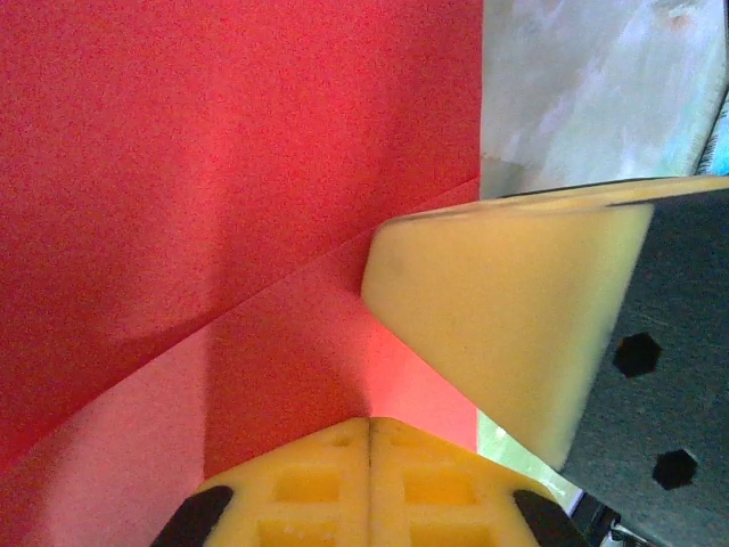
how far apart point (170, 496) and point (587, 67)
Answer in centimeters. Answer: about 13.9 centimeters
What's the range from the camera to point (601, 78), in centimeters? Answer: about 13.2 centimeters
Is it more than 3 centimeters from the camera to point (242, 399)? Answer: yep
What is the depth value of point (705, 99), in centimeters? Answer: about 23.5 centimeters
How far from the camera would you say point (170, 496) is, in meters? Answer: about 0.062 meters
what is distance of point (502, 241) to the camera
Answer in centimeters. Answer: about 6.1 centimeters
